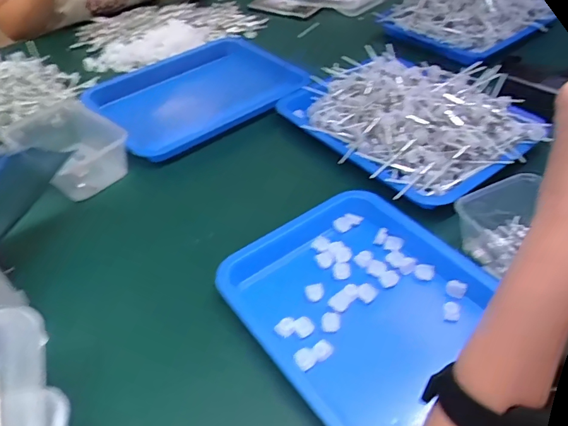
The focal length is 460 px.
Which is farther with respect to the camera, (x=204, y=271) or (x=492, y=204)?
(x=204, y=271)

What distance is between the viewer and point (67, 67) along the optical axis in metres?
1.036

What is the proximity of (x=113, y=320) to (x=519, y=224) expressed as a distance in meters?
0.533

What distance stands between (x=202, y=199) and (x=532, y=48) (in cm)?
70.0

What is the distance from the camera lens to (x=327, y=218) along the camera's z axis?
55.7 centimetres

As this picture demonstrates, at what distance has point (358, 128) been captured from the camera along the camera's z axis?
25.37 inches

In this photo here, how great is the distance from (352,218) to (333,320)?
14.7cm

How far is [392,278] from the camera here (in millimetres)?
499

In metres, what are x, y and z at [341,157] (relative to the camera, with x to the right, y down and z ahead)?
(0.080, -0.077, 0.639)

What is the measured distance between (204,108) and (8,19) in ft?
1.985

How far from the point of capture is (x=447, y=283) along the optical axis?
0.485 metres

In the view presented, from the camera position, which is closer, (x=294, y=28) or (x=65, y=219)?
(x=65, y=219)

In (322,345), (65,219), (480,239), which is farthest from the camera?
(65,219)

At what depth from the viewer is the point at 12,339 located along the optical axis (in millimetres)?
352

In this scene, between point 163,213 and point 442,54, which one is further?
point 442,54

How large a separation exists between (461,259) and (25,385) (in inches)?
16.76

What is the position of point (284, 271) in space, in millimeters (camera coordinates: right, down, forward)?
(1, 64, 503)

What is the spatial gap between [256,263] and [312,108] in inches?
12.55

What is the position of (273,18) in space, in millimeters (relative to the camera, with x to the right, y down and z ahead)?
(-25, -462, 1089)

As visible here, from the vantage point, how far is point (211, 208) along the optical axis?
0.736 m

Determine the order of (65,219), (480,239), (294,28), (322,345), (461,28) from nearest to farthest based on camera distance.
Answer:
(322,345), (480,239), (65,219), (461,28), (294,28)

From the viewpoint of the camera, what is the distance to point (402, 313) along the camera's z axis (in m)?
0.469

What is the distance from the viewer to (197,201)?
2.385 feet
